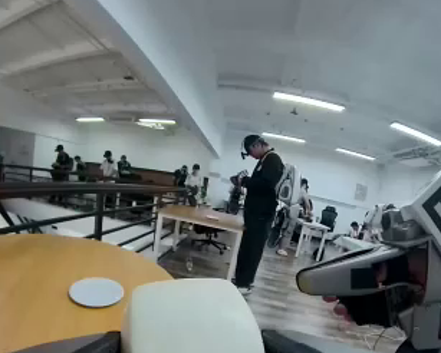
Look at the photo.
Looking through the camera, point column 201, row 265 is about 115.5 in away.
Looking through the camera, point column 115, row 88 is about 227.5 in away.
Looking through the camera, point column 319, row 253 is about 174.8 in away.
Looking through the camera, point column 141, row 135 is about 278.6 in away.
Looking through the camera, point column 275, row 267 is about 136.0 in away.
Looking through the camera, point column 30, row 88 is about 212.2 in away.
